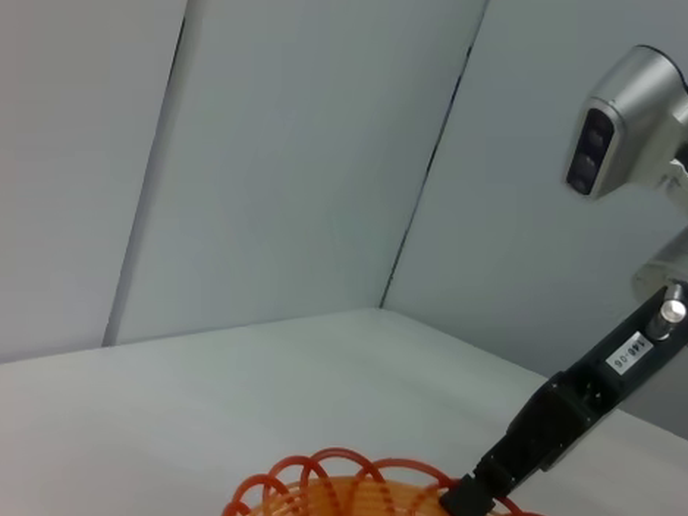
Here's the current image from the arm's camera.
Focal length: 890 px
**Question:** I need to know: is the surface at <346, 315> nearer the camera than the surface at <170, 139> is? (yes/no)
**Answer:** no

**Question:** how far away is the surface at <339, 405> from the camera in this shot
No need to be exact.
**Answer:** 24 inches

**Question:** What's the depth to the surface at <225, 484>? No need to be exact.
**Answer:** 18 inches

